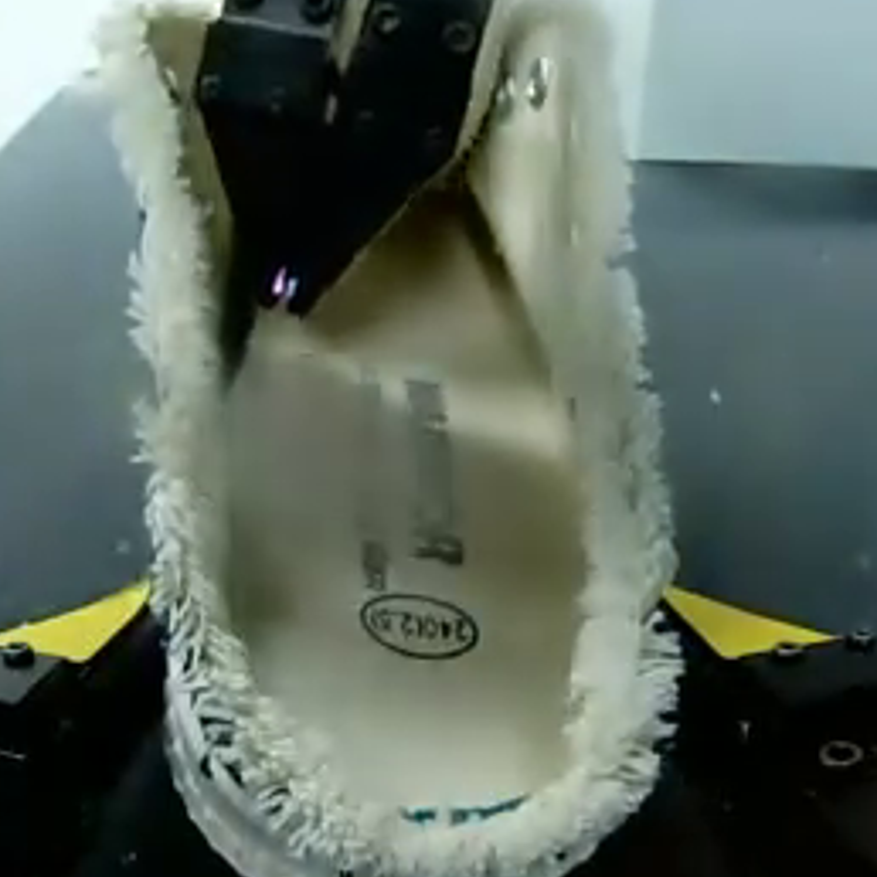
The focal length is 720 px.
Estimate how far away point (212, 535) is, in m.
0.09
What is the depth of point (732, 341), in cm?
21.3
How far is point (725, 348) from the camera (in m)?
0.21
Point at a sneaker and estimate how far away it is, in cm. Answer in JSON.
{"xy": [413, 525], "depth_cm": 11.3}
